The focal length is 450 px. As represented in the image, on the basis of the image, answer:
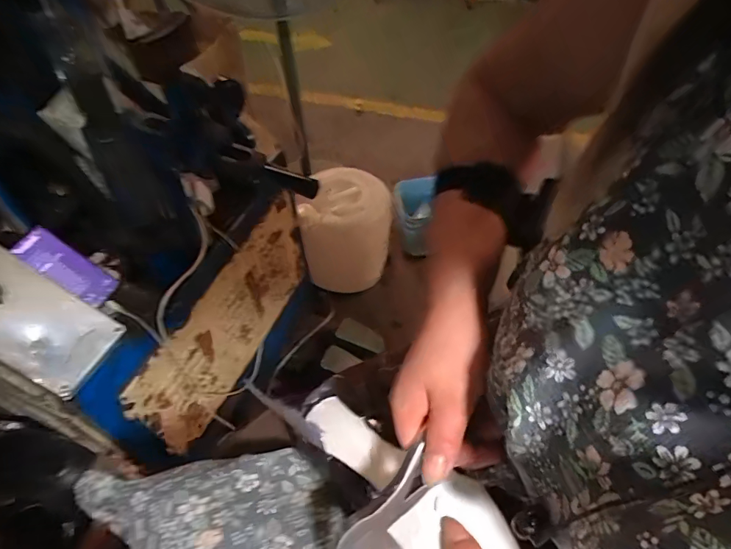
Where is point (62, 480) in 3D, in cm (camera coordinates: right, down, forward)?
(-51.3, 34.9, 75.8)

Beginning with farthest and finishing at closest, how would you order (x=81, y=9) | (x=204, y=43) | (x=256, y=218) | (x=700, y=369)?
(x=204, y=43) > (x=256, y=218) > (x=81, y=9) > (x=700, y=369)

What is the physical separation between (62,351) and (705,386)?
0.755 meters

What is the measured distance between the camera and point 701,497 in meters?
0.151

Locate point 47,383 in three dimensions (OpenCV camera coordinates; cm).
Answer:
(-44.3, 15.2, 62.4)

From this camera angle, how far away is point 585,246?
0.209 m

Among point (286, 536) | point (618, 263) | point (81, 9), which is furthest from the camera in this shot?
point (81, 9)

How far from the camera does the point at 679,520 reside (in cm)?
14.9

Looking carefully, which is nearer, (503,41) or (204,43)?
(503,41)

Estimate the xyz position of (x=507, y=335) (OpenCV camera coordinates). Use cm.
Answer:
(8.3, 3.6, 26.3)

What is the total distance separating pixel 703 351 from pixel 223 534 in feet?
1.162

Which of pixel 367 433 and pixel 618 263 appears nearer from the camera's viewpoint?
pixel 618 263

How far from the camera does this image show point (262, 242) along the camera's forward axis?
1.009 meters

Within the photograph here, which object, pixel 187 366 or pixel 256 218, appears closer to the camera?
pixel 187 366

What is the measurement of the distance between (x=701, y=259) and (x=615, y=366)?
0.055 meters

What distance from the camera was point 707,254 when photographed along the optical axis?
0.156 meters

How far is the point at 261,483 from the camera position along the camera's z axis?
15.57 inches

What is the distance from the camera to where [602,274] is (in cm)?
20.1

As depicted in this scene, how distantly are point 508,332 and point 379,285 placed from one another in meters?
1.311

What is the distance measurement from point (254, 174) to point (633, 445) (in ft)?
1.857

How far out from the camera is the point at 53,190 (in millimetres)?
942

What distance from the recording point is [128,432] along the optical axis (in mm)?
770

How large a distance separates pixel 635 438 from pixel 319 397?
1.009 feet
